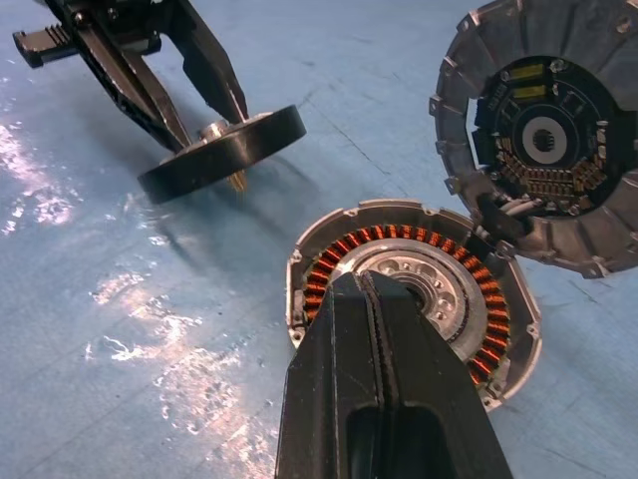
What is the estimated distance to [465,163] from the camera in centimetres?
15.6

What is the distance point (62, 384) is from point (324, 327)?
0.413 feet

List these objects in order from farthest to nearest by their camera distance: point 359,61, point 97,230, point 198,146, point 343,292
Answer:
point 359,61 → point 97,230 → point 198,146 → point 343,292

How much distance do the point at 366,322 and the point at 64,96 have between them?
11.68 inches

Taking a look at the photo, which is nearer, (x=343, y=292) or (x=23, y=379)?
(x=343, y=292)

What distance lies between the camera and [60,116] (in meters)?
0.259

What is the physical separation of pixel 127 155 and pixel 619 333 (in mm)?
271

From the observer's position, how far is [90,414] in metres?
0.141

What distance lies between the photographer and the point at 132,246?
19.1 centimetres

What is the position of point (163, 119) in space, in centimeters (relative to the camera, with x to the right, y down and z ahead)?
(-7.1, -5.7, 18.4)

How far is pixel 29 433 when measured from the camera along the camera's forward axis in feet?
0.447

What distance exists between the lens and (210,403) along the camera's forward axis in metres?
0.146

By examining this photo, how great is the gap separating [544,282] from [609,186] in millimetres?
87

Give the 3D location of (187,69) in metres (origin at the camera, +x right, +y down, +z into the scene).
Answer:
(-0.073, -0.098, 0.223)

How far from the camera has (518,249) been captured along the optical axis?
0.148m

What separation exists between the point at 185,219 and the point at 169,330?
0.064 meters

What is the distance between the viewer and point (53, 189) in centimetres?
21.4

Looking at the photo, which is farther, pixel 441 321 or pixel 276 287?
pixel 276 287

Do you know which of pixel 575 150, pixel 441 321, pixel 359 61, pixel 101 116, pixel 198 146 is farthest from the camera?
pixel 359 61

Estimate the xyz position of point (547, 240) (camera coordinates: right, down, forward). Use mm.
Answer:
(81, 0, 136)

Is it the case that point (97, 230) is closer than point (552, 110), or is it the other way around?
point (552, 110)

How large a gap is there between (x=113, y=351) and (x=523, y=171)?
0.170 metres

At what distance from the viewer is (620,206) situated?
4.30 inches
